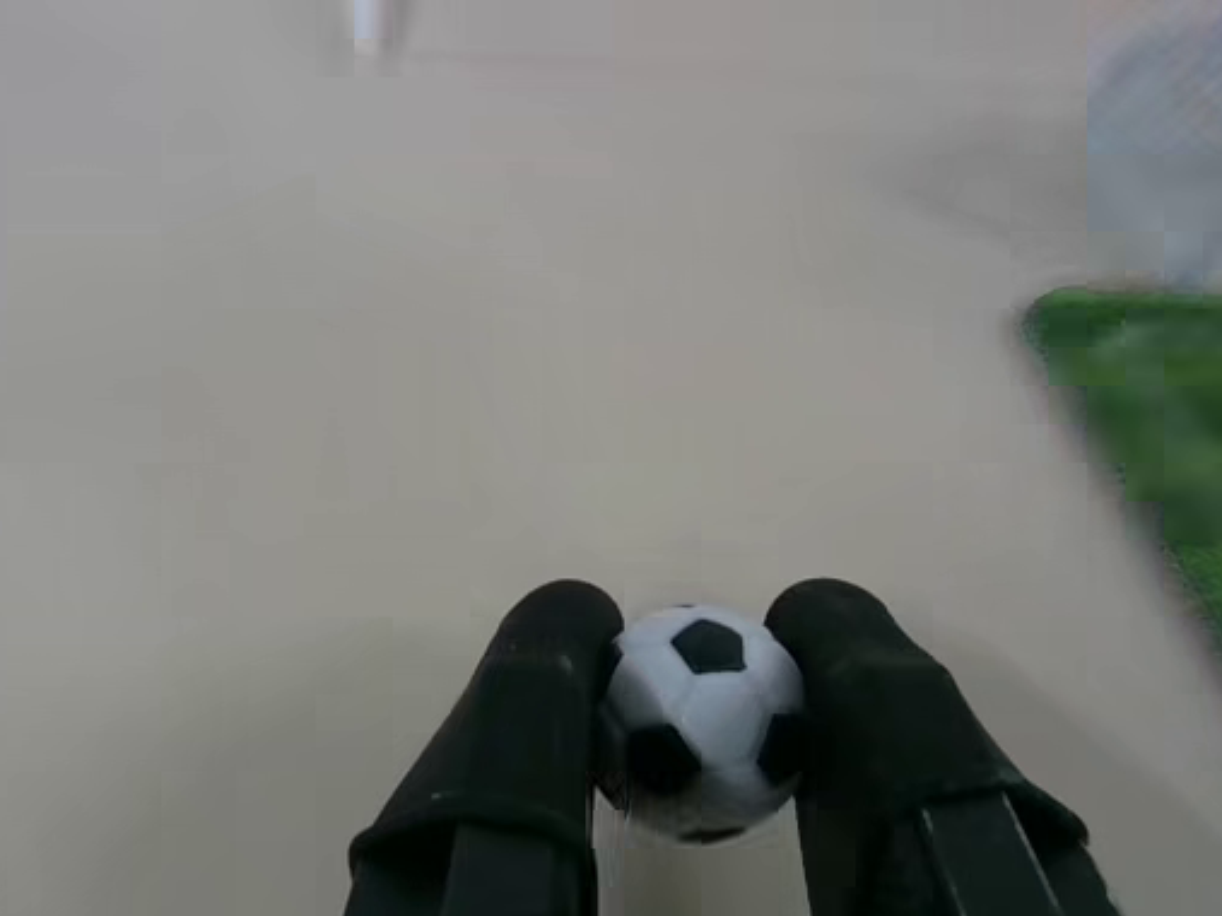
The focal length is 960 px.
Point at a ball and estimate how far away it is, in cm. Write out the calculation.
Position in the image: (702, 734)
Edge pixels: (695, 842), (708, 606)
Span in the image = √((708 - 695)² + (842 - 606)²) = 236 px
True span ≈ 2.1 cm
Distance = focal length · true span / span in the image = 960 · 2.1 / 236 = 8.5 cm
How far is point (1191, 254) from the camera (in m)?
0.196
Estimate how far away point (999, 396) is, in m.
0.161
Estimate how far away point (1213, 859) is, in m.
0.106
